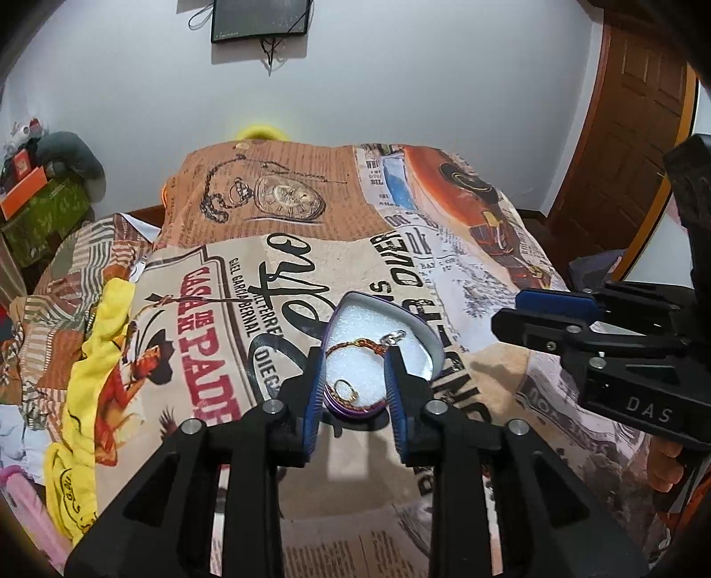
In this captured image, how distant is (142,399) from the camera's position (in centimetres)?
17.1

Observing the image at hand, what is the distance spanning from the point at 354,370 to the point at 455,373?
0.305 ft

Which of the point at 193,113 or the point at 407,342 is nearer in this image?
the point at 407,342

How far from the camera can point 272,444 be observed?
0.067 m

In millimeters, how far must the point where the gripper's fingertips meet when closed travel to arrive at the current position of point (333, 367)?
82

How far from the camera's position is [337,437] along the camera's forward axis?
19.0 cm

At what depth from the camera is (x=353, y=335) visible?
22.3 centimetres

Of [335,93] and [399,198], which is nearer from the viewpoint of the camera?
[399,198]

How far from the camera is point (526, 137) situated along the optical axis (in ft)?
4.421

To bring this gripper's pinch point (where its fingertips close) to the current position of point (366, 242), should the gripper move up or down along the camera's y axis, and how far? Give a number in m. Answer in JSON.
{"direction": "up", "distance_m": 0.097}

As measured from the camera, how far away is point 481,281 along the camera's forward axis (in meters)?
0.329

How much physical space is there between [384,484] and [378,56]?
1.415 meters

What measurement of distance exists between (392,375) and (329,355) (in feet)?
0.390

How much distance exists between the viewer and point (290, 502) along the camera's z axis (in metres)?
0.145

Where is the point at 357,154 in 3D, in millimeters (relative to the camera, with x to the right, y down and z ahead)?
(3, -347, 657)

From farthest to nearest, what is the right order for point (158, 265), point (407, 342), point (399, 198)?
point (399, 198) → point (158, 265) → point (407, 342)

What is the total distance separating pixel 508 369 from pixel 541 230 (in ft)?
6.956

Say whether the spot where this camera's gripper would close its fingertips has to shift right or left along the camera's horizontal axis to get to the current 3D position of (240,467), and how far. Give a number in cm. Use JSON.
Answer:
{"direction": "left", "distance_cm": 2.9}

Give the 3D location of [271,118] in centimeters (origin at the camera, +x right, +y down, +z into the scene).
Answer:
(-38.8, -77.2, 103.9)

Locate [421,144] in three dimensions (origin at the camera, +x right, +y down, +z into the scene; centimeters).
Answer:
(34.8, -76.7, 130.5)

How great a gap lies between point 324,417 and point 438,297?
0.596 ft

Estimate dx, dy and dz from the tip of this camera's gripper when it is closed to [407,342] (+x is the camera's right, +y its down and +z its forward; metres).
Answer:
(0.043, 0.012, 0.094)

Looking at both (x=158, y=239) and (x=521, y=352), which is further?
(x=158, y=239)

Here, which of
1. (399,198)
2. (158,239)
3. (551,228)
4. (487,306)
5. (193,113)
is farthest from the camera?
(551,228)

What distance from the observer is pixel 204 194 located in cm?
39.3

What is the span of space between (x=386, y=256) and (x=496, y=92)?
4.967 feet

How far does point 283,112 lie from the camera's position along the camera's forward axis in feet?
3.394
